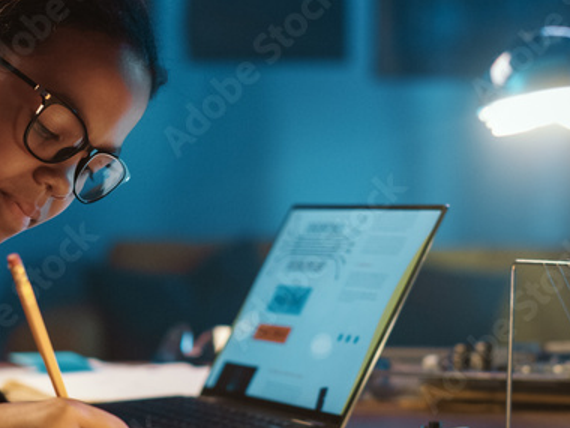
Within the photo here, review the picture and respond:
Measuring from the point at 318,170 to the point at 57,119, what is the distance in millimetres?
2624

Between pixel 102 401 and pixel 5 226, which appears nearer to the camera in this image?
pixel 5 226

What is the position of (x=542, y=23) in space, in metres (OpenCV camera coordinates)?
(0.83, -0.62, 3.65)

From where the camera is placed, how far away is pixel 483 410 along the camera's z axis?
144 centimetres

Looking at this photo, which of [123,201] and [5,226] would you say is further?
[123,201]

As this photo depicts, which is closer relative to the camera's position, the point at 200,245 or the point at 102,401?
the point at 102,401

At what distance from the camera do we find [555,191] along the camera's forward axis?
3.73 metres

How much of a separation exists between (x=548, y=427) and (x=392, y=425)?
0.59 feet

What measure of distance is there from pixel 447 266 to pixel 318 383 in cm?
201

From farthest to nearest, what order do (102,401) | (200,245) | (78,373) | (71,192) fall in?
(200,245) > (78,373) > (102,401) > (71,192)

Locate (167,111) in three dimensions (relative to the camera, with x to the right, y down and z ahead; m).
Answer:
(-0.39, -0.34, 3.59)

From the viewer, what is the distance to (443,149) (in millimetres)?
3693

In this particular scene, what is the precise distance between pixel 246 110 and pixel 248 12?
0.32 m

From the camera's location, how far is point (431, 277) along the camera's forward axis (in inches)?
124

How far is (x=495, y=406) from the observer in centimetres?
145

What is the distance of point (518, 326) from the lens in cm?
258

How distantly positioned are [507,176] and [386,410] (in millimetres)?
2415

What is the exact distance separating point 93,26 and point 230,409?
0.48 m

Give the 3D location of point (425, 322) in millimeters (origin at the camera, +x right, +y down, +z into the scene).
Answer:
(388, 304, 3101)

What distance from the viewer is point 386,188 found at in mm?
3673

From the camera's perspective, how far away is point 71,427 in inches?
32.5

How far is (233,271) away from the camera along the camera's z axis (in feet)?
10.7

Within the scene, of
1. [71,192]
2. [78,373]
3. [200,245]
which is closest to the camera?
[71,192]
